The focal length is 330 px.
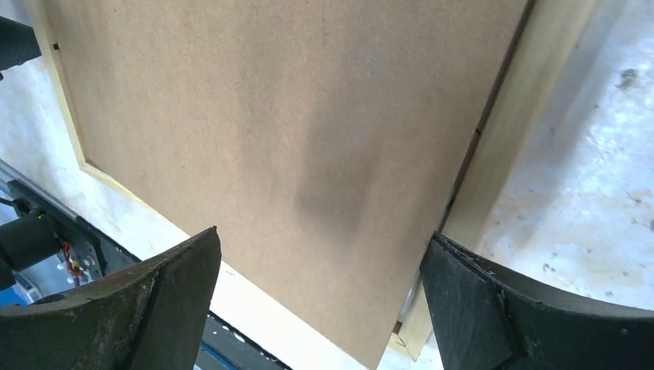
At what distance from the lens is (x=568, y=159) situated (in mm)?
127

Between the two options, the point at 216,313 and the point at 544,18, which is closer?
the point at 544,18

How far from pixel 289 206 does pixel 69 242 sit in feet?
1.360

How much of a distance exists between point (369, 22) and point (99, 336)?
0.132 metres

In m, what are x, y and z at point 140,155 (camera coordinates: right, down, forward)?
(-0.149, -0.026, 0.264)

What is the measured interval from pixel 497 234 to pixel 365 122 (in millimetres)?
80

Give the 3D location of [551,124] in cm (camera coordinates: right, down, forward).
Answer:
(8.5, -2.4, 12.5)

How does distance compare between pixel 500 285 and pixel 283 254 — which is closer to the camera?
pixel 500 285

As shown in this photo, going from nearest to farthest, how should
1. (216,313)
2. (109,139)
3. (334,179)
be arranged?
(334,179) → (109,139) → (216,313)

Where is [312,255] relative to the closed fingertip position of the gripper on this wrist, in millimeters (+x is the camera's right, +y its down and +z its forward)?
(-5, 22, 57)

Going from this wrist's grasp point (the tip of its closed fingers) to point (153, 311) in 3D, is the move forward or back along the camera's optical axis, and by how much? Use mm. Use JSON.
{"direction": "back", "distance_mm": 60}

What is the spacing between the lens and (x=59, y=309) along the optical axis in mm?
62

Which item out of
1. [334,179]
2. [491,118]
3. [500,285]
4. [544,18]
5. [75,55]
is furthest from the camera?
[75,55]

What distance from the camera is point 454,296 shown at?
0.106 metres

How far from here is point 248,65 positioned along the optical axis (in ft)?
0.564

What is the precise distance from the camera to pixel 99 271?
0.437 m

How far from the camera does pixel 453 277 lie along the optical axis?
10.7 centimetres

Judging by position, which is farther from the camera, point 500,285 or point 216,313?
point 216,313

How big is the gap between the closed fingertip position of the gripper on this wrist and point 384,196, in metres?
0.038

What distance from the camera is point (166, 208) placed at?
27.8 centimetres

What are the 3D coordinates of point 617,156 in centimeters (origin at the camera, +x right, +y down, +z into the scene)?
(10.5, -1.1, 11.9)

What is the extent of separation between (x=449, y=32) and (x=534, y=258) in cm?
10.7

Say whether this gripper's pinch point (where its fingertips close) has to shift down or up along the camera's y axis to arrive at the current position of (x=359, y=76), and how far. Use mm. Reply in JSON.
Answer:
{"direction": "up", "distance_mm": 68}

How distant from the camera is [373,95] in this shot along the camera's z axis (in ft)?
0.473

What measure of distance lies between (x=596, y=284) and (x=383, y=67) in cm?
13.1

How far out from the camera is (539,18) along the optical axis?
0.107m

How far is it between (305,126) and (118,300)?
0.116 meters
